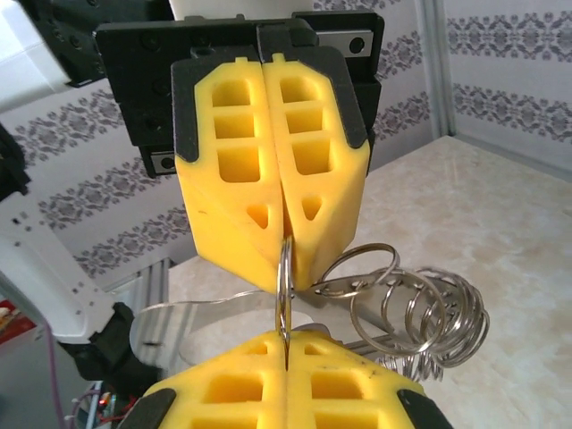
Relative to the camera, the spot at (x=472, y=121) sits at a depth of 774 mm.
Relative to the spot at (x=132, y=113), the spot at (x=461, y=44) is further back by 572 mm.
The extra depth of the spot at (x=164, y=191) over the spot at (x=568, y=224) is 246 mm.
